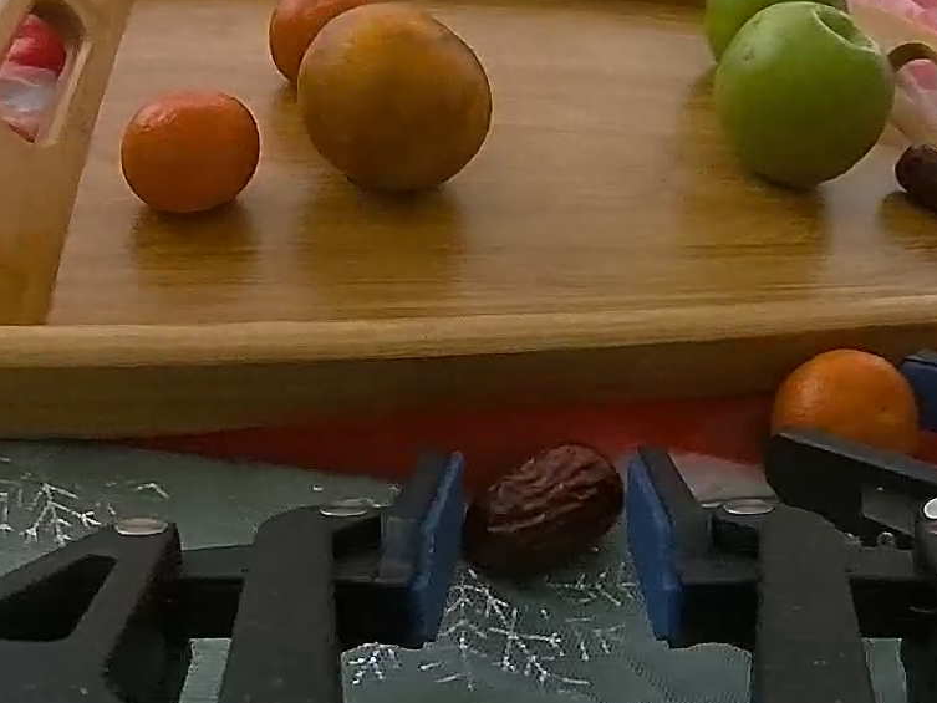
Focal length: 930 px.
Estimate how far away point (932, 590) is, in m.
0.087
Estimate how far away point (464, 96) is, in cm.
23.0
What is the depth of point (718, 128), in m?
0.315
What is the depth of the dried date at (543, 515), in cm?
17.2
